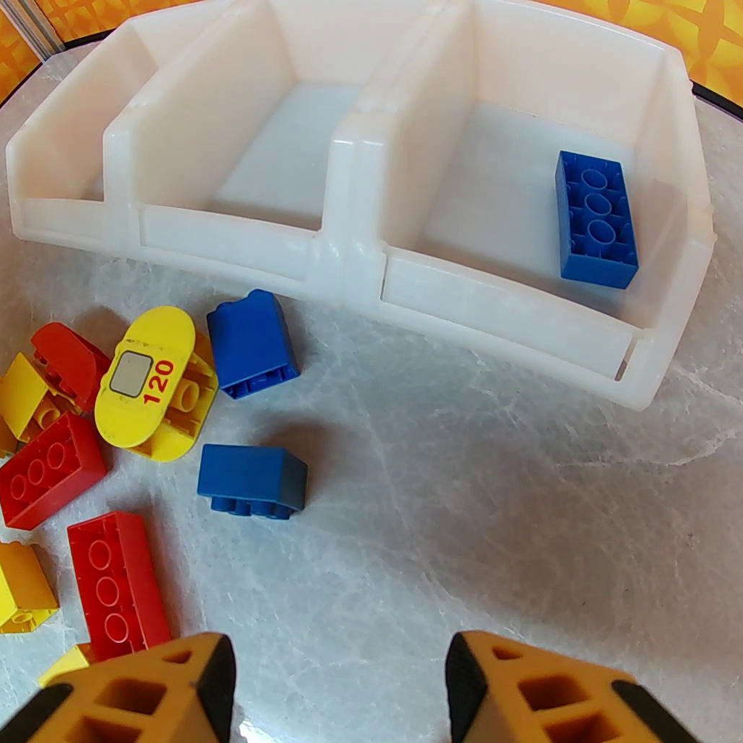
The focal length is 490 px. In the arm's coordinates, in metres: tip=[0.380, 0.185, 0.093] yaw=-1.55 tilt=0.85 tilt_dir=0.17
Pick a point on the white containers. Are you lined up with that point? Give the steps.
White containers: at (498, 302)
Where the gripper would land if lowered vertically: (376, 610)
Error right in the image ≈ 0.049 m
Error up in the image ≈ 0.098 m
Image right, in the arm's axes = (cos(yaw), sin(yaw)) = (cos(-1.55), sin(-1.55)) = (0.021, -1.000)
Image up, in the arm's axes = (-sin(yaw), cos(yaw)) = (1.000, 0.021)
Move = error right × image right + error up × image up = 0.049 × (0.021, -1.000) + 0.098 × (1.000, 0.021) = (0.099, -0.047) m
Target = tip + move = (0.380, 0.185) + (0.099, -0.047) = (0.479, 0.138) m
Length of the move = √(0.099² + (-0.047)²) = 0.110 m
Lined up (within 0.02 m)? 0.110 ≥ 0.02, so no
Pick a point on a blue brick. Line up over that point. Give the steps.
Blue brick: at (597, 218)
Where the gripper would land if lowered vertically: (376, 610)
Error right in the image ≈ 0.107 m
Error up in the image ≈ 0.147 m
Image right, in the arm's axes = (cos(yaw), sin(yaw)) = (cos(-1.55), sin(-1.55)) = (0.021, -1.000)
Image up, in the arm's axes = (-sin(yaw), cos(yaw)) = (1.000, 0.021)
Move = error right × image right + error up × image up = 0.107 × (0.021, -1.000) + 0.147 × (1.000, 0.021) = (0.149, -0.104) m
Target = tip + move = (0.380, 0.185) + (0.149, -0.104) = (0.529, 0.081) m
Length of the move = √(0.149² + (-0.104)²) = 0.182 m
Lined up to begin with (within 0.02 m)? 0.182 ≥ 0.02, so no
